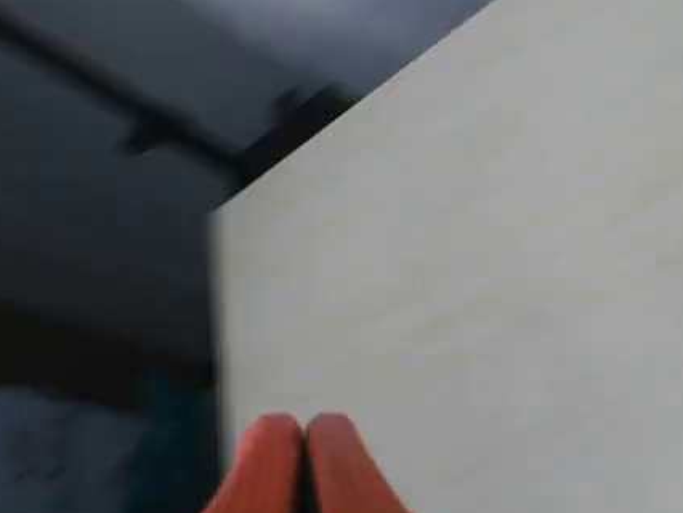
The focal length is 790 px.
The estimated depth of the point at <624, 385> from the camera is 338 mm.
Taking depth into account, the point at <579, 199> and the point at <462, 335> are 87 mm apart.
From the point at <375, 225> to the point at <605, 186> it is 142 mm.
Looking through the camera, the point at <375, 225> is about 480 mm away.
The real-world distance between the point at <334, 446> and the point at <624, 385> is approximately 264 mm.
The point at <462, 335> lies at roughly 404 mm from the camera.
